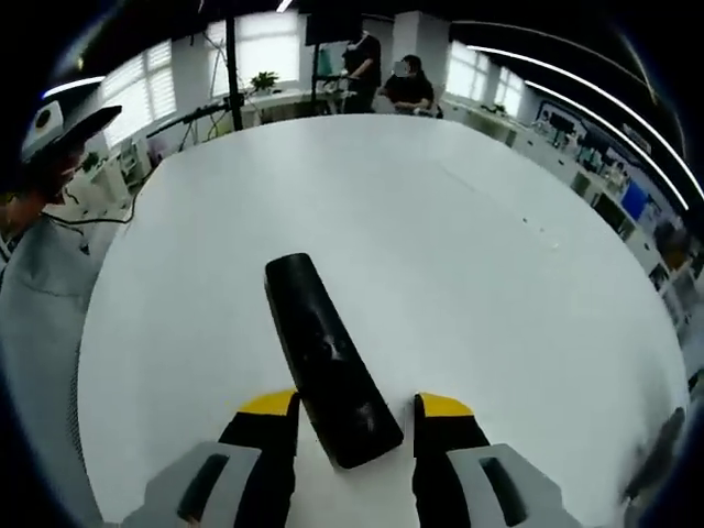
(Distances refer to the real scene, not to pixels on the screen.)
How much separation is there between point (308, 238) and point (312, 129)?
18.67 inches

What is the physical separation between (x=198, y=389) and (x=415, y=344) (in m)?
0.161

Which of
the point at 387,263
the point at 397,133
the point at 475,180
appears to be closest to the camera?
the point at 387,263

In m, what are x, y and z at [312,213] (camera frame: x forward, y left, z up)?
(0.252, 0.046, 0.075)

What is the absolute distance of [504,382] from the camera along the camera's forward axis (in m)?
0.135

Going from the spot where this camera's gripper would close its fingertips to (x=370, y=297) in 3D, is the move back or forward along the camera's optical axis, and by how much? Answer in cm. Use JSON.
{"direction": "forward", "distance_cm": 5.5}

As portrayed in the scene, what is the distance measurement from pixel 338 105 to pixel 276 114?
60.8 centimetres

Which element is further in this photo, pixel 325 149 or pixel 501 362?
pixel 325 149

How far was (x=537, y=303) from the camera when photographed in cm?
18.2

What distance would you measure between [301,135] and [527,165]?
0.697 m

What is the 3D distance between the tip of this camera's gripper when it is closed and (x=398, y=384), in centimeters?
2.4

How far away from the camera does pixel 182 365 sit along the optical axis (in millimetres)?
133

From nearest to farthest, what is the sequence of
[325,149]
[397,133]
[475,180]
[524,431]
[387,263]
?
[524,431], [387,263], [475,180], [325,149], [397,133]

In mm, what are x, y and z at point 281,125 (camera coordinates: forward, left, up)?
(571, 224, 475)

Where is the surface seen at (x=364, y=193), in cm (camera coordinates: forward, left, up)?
(28.7, -1.4, 11.4)

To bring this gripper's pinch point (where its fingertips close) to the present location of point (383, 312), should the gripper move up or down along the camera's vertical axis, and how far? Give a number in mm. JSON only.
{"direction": "up", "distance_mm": 30}

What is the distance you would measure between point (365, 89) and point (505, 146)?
1.672m

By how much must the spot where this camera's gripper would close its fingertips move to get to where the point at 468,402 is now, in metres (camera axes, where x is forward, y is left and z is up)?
(0.000, -0.066, -0.028)

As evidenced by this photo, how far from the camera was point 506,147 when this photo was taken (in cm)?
63.8

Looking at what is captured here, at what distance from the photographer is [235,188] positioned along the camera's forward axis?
298 millimetres

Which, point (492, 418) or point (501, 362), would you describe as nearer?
point (492, 418)

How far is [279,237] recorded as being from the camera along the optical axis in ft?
0.739

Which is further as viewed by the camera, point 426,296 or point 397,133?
point 397,133

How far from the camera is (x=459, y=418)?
0.249 ft

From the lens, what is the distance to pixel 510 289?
19.2cm

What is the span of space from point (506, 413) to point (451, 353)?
6.6 centimetres

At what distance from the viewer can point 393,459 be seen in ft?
0.348
